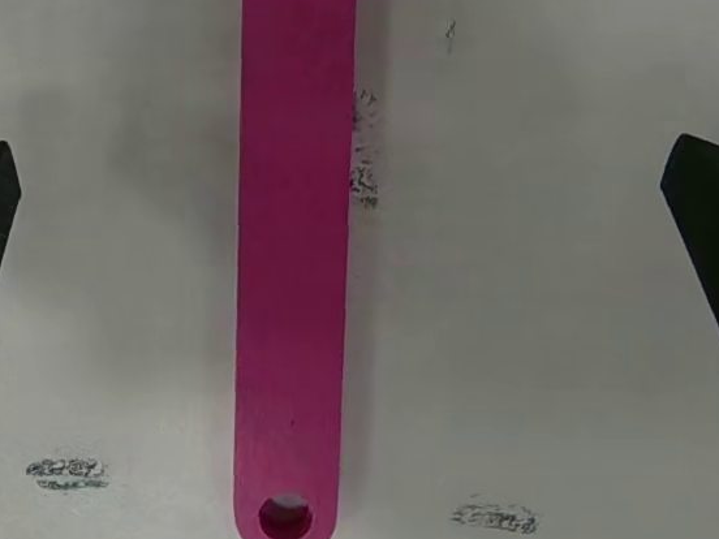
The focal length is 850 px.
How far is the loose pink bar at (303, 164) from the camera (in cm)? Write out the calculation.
Real span: about 1.8 cm
Edge pixels: (239, 163), (352, 166)
Span in pixels = sqrt((352 - 239)^2 + (166 - 163)^2) = 113 px
Depth = focal length * real span / span in pixels = 850 * 1.8 / 113 = 13.5 cm
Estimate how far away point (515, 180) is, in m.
0.142
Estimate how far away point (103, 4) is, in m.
0.139
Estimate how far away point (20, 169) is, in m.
0.143
